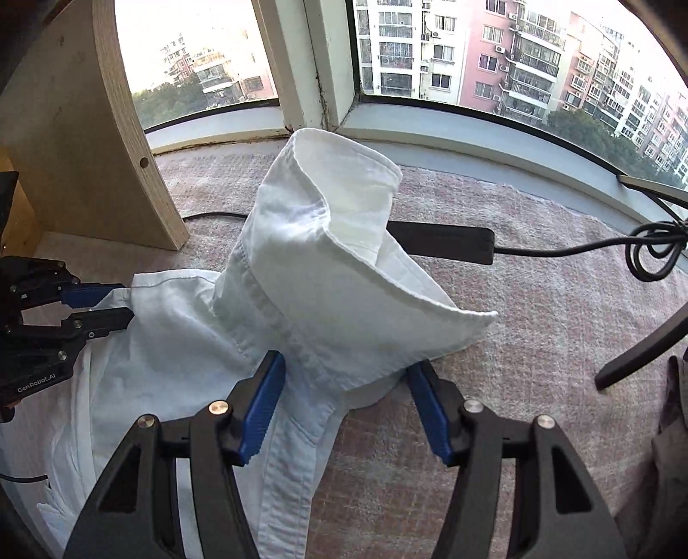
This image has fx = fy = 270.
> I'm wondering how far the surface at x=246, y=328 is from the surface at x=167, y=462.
approximately 7.4 centimetres
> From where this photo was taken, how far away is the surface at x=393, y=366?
approximately 10.6 centimetres
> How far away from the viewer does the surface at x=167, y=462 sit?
approximately 5.7 centimetres
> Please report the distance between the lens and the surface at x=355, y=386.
approximately 10.9 centimetres
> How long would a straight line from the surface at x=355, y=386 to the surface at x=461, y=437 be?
approximately 5.3 centimetres
